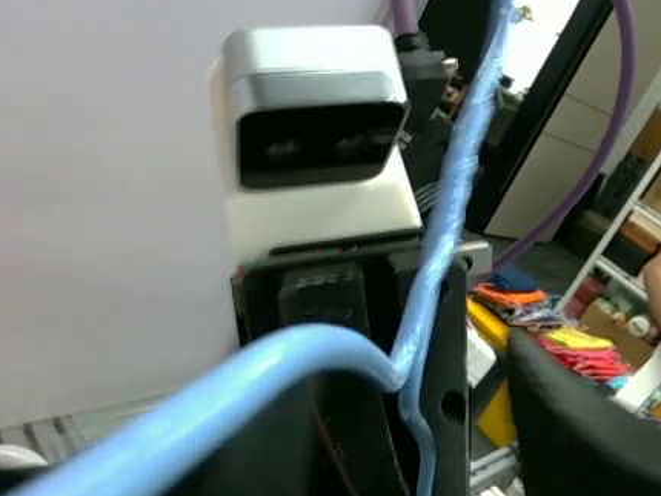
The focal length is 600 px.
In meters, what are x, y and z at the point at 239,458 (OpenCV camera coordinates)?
(-0.014, 0.033, 0.094)

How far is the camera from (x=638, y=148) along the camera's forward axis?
397.2 cm

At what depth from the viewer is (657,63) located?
12.587ft

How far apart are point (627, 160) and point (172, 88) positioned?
164.36 inches

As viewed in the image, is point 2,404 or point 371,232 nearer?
point 371,232

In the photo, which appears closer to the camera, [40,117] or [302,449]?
[302,449]

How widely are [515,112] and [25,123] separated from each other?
4.017m

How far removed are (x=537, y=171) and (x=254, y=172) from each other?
14.212 ft

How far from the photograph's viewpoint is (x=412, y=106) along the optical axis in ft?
0.522

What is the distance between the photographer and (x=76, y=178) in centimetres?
54.0

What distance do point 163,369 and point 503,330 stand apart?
66.69 inches

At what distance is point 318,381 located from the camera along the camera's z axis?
0.507 ft

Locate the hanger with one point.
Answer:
(209, 421)

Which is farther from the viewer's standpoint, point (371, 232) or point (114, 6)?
point (114, 6)

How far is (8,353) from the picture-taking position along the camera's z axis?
1.999ft

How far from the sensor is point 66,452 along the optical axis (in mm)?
662

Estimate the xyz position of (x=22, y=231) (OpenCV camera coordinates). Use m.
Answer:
(-0.260, -0.014, 0.540)

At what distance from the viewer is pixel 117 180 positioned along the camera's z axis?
563 mm
